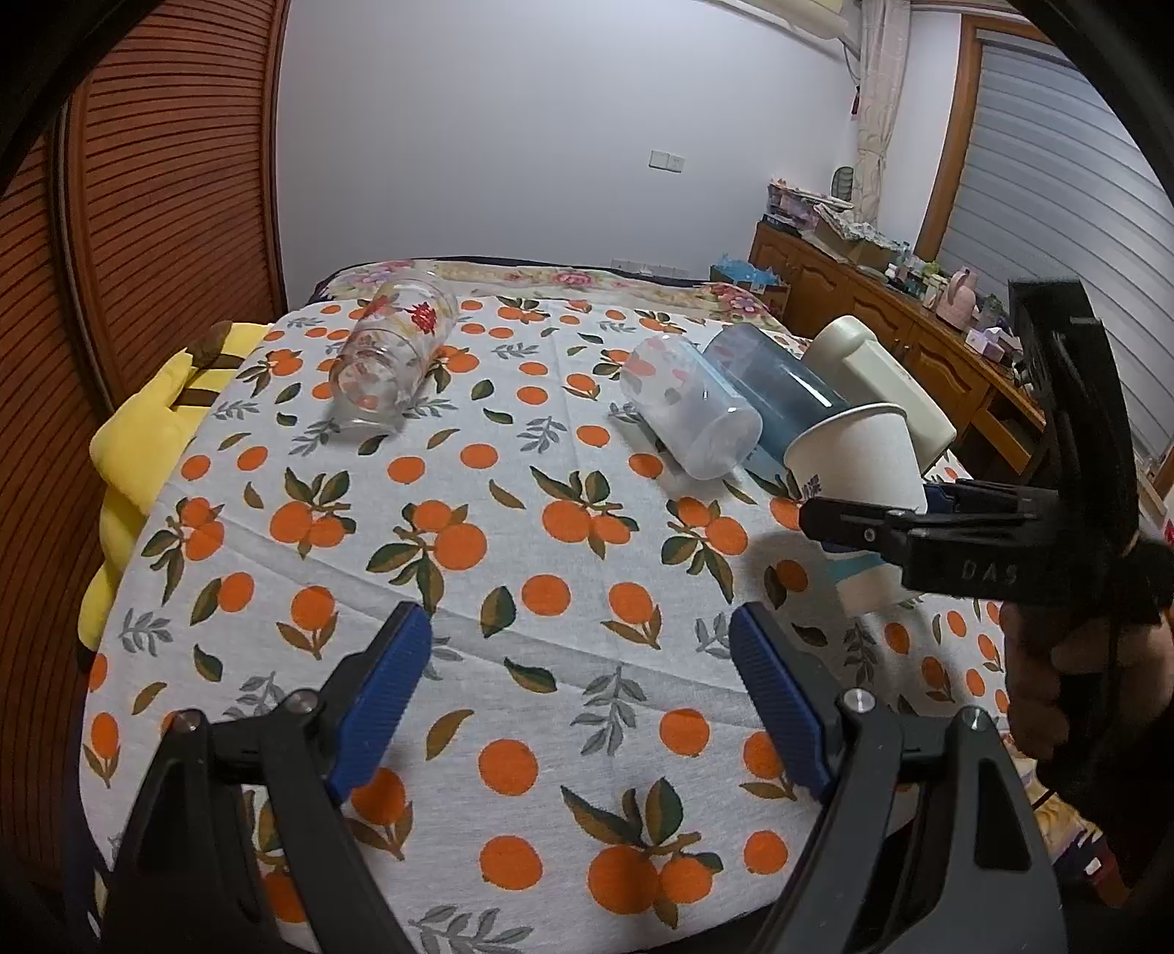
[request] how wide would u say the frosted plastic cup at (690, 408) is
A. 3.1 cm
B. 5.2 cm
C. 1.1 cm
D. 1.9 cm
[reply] B. 5.2 cm
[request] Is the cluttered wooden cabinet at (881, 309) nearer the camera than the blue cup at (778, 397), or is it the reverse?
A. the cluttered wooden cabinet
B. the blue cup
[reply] B. the blue cup
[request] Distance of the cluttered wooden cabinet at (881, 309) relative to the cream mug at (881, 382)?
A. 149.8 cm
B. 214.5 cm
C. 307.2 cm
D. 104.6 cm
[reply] A. 149.8 cm
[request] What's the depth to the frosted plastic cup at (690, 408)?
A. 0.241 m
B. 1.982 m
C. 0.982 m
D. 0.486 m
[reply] A. 0.241 m
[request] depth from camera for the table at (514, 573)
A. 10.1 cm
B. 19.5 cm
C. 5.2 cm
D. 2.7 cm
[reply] B. 19.5 cm
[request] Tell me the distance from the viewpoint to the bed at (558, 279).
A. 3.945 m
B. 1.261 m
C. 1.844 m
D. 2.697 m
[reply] B. 1.261 m
